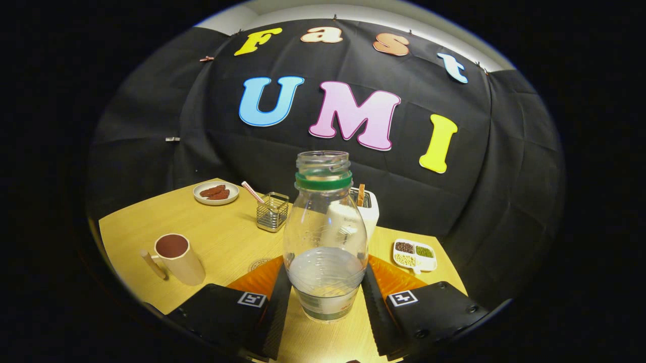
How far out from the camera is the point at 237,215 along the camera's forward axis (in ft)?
1.63

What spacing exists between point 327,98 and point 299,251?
69.7 cm

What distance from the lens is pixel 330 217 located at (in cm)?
9.0

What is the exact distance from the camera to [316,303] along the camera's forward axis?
0.10 meters

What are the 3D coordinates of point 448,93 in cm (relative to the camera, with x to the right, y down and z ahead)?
(60.0, -53.8, 50.6)

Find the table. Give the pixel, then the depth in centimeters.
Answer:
[222,237], 36.1 centimeters

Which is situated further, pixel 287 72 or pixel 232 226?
pixel 287 72

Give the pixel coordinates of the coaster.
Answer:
[260, 263]

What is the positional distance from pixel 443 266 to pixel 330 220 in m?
0.53

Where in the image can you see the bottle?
[325,242]

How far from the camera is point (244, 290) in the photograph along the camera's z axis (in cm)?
7.6

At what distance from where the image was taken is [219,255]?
28.6 cm

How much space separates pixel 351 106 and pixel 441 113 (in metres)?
0.43

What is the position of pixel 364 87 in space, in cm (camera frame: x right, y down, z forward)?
(15.9, -49.5, 57.0)

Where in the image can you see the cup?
(177, 258)

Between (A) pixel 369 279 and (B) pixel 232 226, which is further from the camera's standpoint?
(B) pixel 232 226

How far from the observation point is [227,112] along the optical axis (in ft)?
2.19

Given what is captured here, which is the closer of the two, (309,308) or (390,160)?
(309,308)

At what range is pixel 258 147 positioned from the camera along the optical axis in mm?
698

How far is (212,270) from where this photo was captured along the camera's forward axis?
0.23 meters

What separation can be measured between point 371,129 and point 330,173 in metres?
0.62
